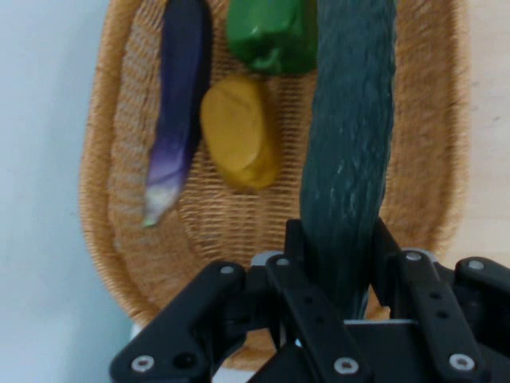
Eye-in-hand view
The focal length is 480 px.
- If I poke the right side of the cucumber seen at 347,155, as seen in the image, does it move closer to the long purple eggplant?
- yes
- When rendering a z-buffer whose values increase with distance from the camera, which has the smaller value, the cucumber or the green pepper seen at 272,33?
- the cucumber
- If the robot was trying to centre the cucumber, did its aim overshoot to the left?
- yes
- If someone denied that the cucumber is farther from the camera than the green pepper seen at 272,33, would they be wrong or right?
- right
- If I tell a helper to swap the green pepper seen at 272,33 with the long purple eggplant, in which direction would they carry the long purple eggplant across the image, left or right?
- right
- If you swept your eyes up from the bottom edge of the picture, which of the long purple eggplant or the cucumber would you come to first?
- the cucumber
